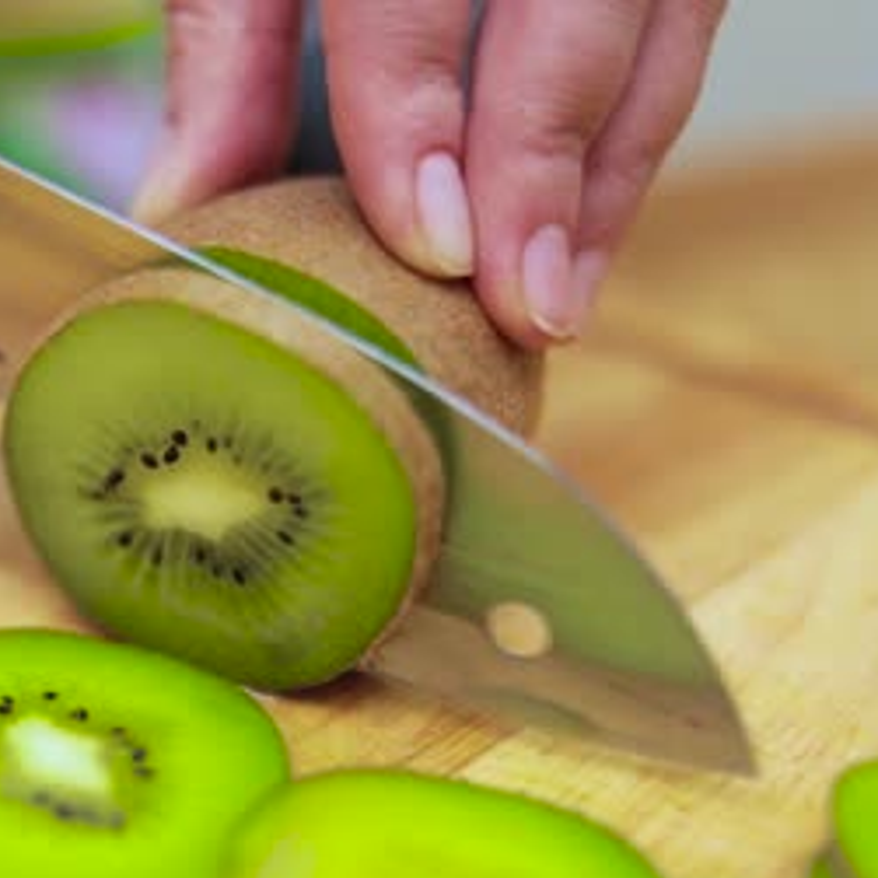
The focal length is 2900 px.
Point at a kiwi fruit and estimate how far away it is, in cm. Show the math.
Location: (250, 439)
Edge pixels: (89, 613), (411, 271)
Size in the image = sqrt((411 - 89)^2 + (613 - 271)^2) = 470 px
Real size ≈ 5.4 cm
Depth = focal length * real size / size in the image = 2900 * 5.4 / 470 = 33.3 cm
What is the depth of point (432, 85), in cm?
34.1
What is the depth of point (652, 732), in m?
0.324
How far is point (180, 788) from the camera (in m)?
0.311
